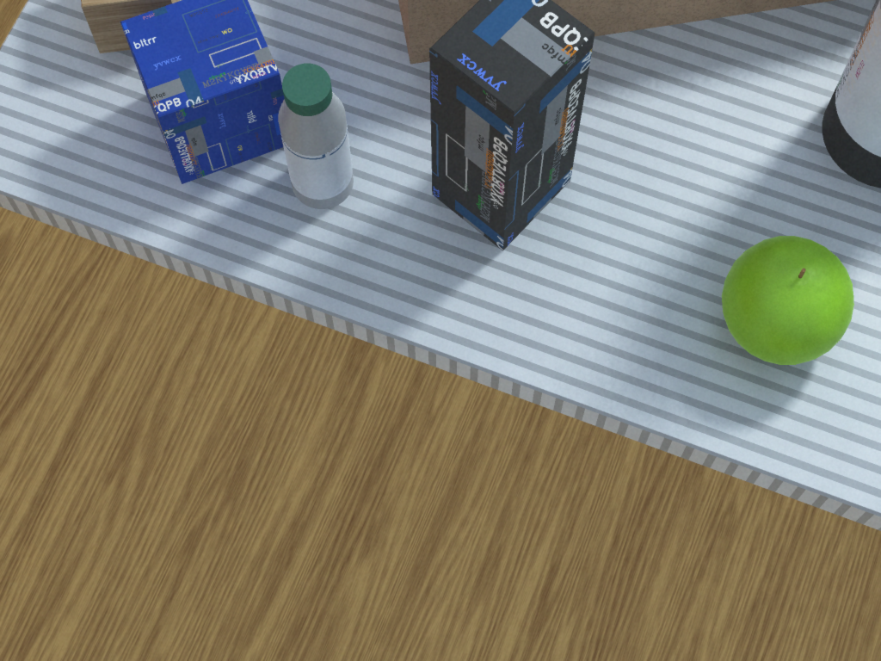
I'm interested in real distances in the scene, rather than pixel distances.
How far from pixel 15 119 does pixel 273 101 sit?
201 millimetres

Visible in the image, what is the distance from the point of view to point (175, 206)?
1.05 m

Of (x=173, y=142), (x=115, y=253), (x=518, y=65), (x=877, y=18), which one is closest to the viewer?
(x=518, y=65)

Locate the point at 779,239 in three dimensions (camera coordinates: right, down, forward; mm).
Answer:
(215, -58, 970)

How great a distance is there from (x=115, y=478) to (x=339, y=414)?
0.28 m

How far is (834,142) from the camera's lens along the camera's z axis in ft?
3.44

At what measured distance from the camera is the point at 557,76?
879 mm

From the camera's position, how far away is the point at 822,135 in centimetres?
106.8

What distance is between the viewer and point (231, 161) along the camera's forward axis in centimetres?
105.5

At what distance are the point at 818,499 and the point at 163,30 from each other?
522mm

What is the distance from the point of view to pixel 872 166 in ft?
3.39

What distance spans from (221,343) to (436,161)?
93.9 cm

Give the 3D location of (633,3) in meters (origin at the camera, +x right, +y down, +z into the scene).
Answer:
(0.135, -0.229, 1.066)

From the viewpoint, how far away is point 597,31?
1.09 metres

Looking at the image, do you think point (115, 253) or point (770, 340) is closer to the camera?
point (770, 340)

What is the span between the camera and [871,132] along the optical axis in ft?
3.28

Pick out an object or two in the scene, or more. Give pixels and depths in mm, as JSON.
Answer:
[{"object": "bottle", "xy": [315, 138], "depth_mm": 960}]

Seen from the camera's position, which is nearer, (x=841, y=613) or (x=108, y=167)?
(x=108, y=167)
